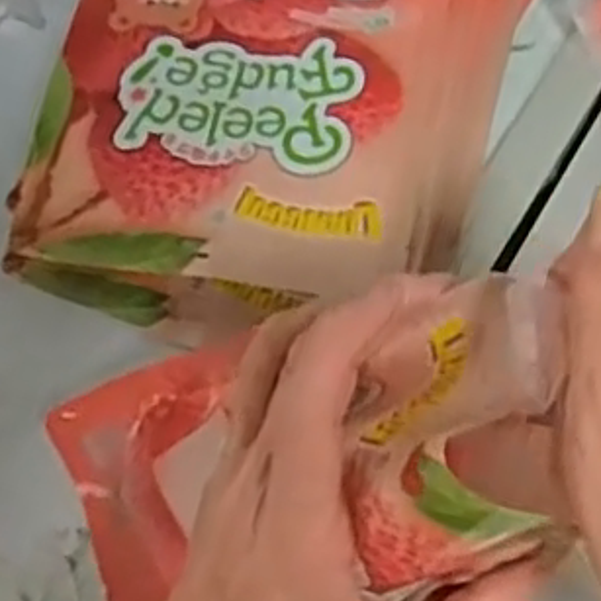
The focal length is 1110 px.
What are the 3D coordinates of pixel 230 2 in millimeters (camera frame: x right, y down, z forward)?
(-30, -128, 477)

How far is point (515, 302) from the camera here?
11.15 inches

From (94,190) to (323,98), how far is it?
0.326ft

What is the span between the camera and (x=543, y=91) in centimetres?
49.2

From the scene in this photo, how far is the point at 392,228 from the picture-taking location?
1.414 feet

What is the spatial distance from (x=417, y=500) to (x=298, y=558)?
36mm

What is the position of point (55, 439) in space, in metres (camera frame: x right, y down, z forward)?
(-0.094, 0.053, 0.447)

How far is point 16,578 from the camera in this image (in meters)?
0.44

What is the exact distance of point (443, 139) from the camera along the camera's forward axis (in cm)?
44.0

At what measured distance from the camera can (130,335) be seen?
46.5 centimetres

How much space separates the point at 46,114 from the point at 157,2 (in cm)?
6.9

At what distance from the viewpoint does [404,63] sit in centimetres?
45.2

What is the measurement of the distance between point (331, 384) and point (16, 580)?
22.0 cm

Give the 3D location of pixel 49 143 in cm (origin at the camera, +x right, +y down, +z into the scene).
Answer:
(-10.1, -6.4, 46.2)

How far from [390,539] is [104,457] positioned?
183 mm

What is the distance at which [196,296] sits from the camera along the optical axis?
18.30 inches

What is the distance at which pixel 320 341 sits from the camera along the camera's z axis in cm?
27.4
